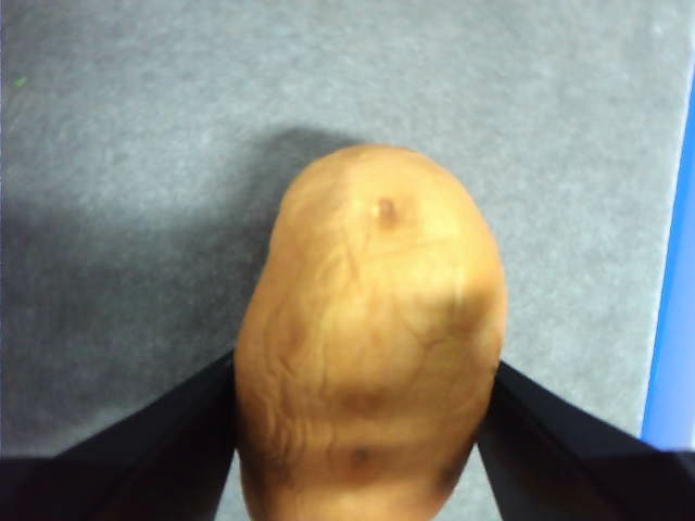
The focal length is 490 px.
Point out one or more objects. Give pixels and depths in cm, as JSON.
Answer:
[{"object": "blue strip", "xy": [671, 294], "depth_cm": 16.7}, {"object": "potato", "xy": [368, 326], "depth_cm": 8.2}]

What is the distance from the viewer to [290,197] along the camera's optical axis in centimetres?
9.6

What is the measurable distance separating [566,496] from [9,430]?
143 mm

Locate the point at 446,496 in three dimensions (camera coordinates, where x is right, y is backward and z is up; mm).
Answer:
(18, -97, -46)

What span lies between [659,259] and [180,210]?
0.477 feet

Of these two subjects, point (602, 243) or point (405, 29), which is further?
point (602, 243)

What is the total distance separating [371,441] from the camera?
8.5 cm

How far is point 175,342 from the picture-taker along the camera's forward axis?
0.459 ft

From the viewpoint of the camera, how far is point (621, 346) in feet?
0.527

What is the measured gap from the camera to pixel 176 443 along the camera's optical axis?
8.9 centimetres

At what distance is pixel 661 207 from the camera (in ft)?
0.502

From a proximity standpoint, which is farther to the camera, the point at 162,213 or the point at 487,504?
the point at 487,504

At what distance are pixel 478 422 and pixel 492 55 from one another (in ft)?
0.321

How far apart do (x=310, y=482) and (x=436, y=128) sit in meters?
0.097

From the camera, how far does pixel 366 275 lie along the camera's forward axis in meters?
0.083

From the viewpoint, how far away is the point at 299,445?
86mm

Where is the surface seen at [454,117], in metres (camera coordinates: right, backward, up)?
(0.028, -0.138, 0.040)

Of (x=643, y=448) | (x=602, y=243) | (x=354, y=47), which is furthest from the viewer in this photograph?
(x=602, y=243)
